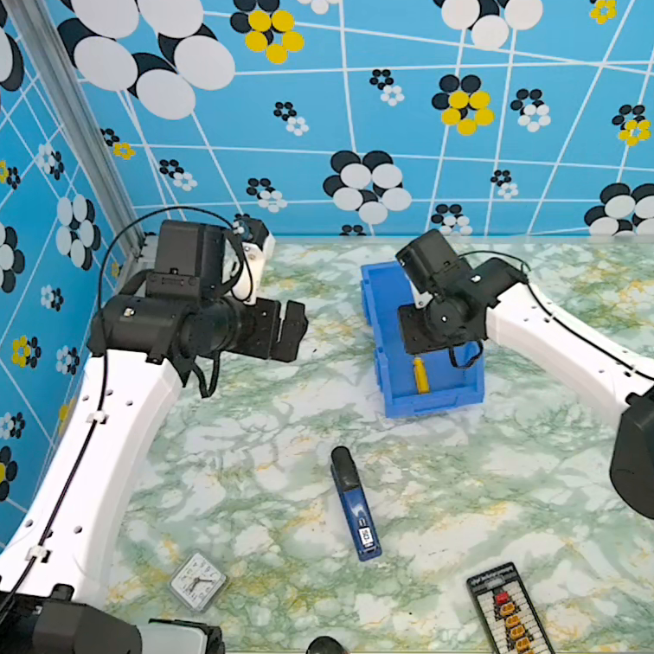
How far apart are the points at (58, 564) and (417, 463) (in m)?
0.593
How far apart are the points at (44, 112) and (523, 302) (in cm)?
80.2
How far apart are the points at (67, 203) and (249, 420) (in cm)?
47.3
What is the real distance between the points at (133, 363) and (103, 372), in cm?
2.2
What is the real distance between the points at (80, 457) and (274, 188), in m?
0.802
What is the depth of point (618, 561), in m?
0.851
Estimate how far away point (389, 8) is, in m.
0.927
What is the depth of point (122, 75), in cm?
100.5
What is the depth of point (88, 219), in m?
1.120
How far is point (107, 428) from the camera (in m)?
0.462
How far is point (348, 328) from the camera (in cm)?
109.2
